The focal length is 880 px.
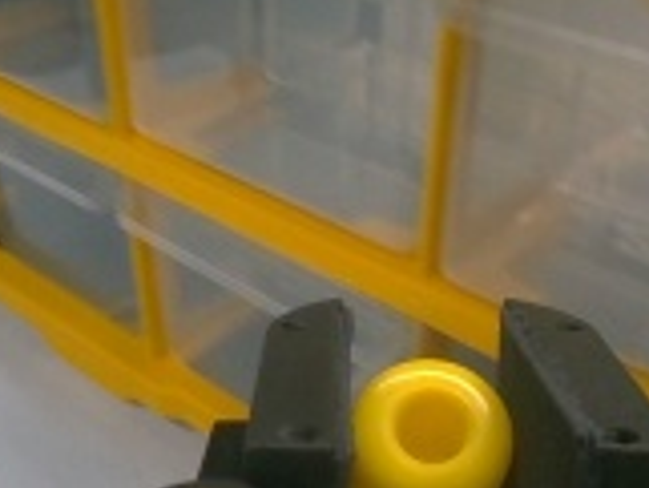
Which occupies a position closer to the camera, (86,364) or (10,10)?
(10,10)

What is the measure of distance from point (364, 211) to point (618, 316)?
7.3cm

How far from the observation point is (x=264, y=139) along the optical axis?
25.2 centimetres

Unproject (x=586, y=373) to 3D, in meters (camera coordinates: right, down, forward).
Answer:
(0.026, 0.013, 0.086)

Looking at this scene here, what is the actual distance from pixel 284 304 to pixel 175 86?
0.072 m

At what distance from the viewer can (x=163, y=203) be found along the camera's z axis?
289 mm

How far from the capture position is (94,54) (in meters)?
0.284

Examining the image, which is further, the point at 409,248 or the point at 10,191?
the point at 10,191

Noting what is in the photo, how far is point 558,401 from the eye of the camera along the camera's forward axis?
0.080m

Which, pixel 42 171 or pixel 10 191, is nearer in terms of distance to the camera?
pixel 42 171

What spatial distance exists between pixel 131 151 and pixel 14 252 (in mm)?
142

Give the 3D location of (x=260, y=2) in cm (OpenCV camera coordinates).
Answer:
(-1.6, -6.1, 23.2)

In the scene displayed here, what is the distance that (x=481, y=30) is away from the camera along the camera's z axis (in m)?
0.188

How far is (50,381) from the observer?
0.371 meters

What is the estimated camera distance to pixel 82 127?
301 mm

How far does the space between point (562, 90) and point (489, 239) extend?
0.138ft

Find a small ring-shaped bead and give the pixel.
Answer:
[429, 477]

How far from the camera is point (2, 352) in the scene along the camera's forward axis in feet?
1.264
